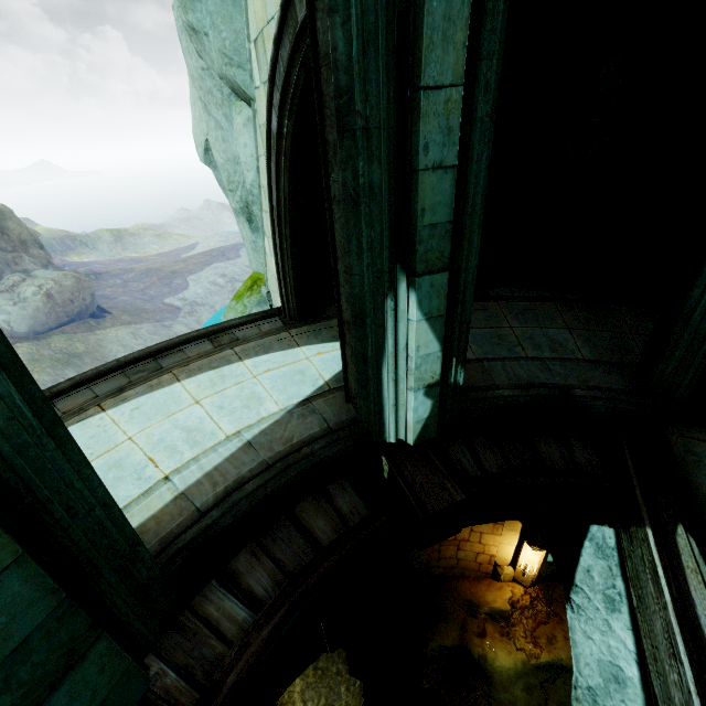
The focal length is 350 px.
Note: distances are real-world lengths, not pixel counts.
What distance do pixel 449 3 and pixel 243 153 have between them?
459 centimetres

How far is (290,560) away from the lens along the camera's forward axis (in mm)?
3396

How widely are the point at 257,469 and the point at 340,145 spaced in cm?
307

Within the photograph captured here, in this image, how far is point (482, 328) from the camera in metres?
5.92

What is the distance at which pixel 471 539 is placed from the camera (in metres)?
10.3

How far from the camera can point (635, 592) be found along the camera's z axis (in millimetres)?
3146

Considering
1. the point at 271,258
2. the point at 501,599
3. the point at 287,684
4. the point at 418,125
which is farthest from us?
the point at 287,684

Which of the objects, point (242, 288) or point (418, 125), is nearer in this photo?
point (418, 125)

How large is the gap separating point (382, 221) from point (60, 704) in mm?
3402

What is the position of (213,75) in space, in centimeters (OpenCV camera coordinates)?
(-235, -467, 595)

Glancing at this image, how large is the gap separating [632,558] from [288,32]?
19.1ft

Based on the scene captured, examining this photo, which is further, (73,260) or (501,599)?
(73,260)

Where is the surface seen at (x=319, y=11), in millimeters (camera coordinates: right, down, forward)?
(-238, -2416, 2498)

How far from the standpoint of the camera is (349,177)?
2.57m

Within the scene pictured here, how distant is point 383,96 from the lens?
2.32 m

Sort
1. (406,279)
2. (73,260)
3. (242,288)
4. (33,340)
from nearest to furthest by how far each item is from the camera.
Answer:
(406,279), (242,288), (33,340), (73,260)

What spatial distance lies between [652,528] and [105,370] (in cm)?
699

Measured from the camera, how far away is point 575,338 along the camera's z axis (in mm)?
5461

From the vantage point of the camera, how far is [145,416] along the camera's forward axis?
4.55 metres

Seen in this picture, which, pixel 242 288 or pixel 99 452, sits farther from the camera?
pixel 242 288

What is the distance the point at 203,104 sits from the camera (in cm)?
684

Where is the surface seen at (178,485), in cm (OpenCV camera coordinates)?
(-177, 135, 358)

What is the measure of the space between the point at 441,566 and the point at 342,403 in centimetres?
953
